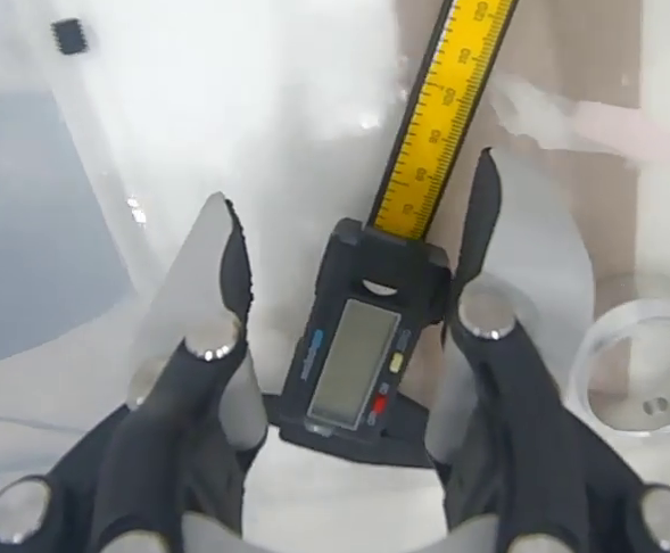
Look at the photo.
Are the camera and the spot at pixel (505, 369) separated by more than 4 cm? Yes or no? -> yes
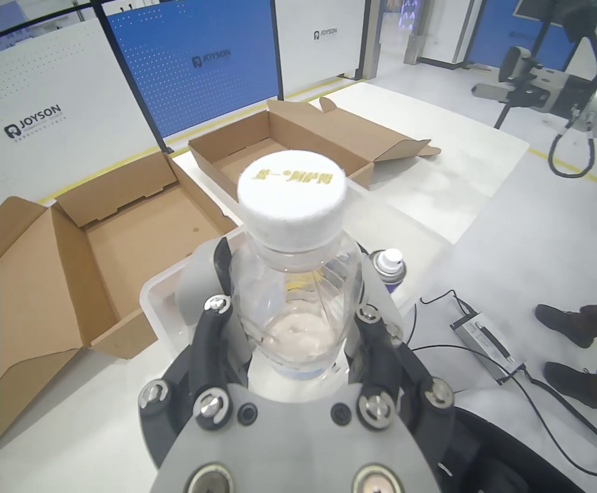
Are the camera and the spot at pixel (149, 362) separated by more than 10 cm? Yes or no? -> yes
